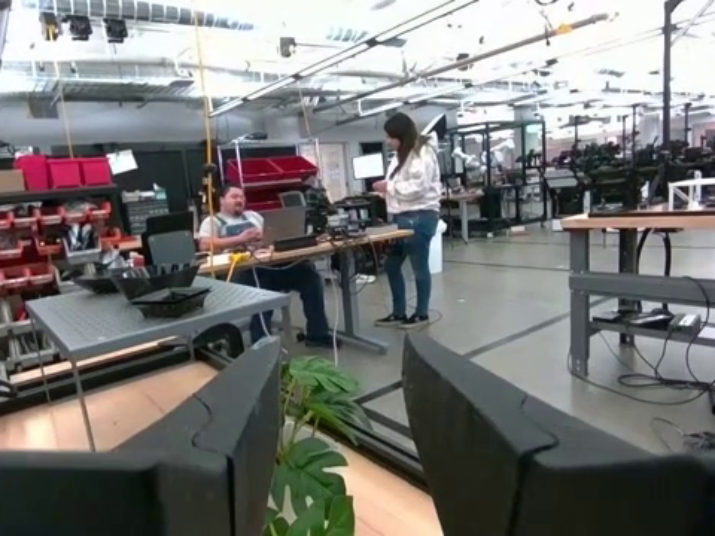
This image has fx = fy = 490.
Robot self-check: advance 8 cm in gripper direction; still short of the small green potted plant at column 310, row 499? Yes.
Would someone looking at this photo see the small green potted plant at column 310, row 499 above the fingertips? No.
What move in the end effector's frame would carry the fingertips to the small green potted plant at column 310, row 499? 0.4 cm right; 20.5 cm down; 15.7 cm forward.
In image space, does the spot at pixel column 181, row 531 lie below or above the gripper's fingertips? Below.
